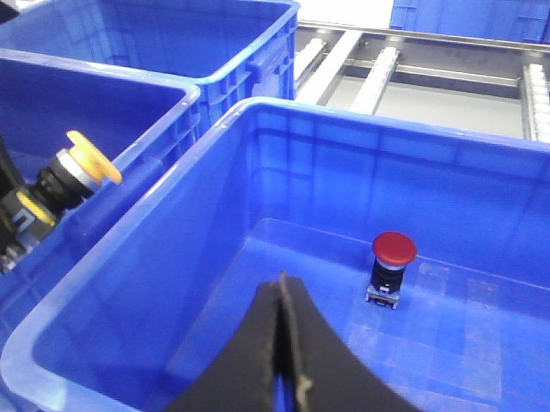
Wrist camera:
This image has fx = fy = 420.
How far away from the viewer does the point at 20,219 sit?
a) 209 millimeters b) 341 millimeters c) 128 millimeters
a) 209 millimeters
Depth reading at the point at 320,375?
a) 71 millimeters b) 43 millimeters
a) 71 millimeters
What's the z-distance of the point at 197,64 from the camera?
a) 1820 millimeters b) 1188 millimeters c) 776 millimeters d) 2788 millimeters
c) 776 millimeters
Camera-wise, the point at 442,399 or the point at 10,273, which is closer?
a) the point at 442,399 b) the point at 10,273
b) the point at 10,273
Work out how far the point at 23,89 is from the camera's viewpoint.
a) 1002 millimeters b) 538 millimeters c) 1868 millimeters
b) 538 millimeters
